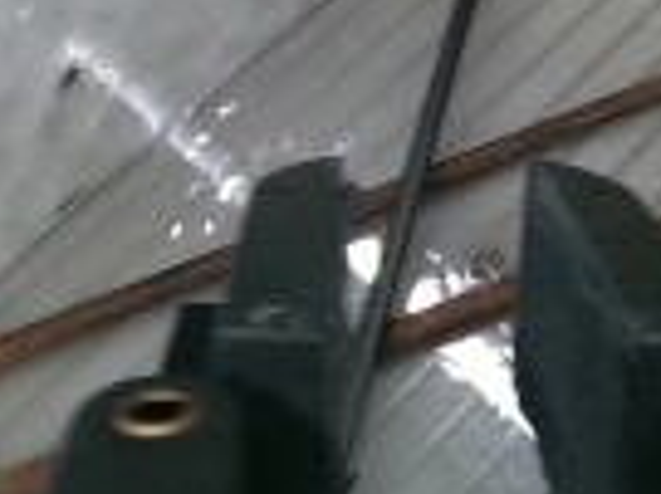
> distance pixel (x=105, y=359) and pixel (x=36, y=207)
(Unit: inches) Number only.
1.4
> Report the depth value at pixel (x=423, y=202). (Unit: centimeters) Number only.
22.1
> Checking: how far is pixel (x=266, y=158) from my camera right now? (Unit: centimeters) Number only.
23.0
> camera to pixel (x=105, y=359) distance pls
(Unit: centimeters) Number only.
21.1
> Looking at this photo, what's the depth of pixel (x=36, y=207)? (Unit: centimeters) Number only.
22.1
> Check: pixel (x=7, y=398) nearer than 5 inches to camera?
No.
